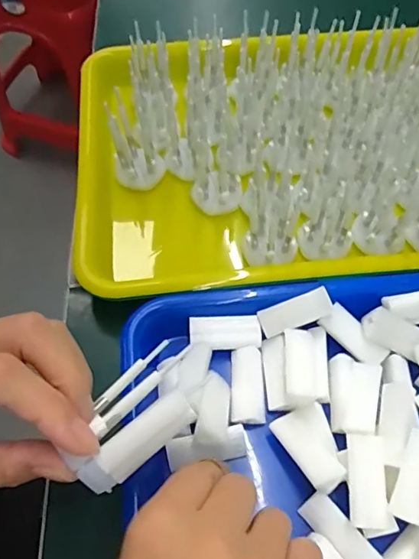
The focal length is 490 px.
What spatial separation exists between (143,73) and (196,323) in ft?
0.742

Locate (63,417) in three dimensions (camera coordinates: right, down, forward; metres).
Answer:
(-0.059, 0.056, 0.198)

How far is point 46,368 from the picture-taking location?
0.690 ft

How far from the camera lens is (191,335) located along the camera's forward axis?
31.1 centimetres

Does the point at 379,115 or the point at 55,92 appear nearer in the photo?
the point at 379,115

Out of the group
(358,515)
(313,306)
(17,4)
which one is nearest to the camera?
(358,515)

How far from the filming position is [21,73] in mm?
1348

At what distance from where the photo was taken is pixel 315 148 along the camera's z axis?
1.255 ft

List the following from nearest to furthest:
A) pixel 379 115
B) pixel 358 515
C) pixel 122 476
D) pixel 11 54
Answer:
1. pixel 122 476
2. pixel 358 515
3. pixel 379 115
4. pixel 11 54

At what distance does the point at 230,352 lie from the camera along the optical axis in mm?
314

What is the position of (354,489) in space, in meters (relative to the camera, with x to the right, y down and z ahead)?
(0.076, 0.110, 0.253)

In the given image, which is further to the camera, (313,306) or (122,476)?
(313,306)

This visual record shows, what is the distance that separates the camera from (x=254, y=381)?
302mm

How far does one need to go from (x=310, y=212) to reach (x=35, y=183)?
107.4 centimetres

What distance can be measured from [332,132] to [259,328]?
0.560 ft

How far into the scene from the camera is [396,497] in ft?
0.812

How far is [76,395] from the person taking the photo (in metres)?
0.213

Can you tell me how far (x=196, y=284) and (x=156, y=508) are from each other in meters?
0.157

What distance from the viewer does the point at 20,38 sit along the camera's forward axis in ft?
3.854

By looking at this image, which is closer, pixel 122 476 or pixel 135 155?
pixel 122 476

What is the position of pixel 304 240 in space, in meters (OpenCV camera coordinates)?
(0.068, -0.028, 0.349)

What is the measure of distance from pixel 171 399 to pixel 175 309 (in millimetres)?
100

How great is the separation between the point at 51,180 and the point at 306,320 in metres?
1.127
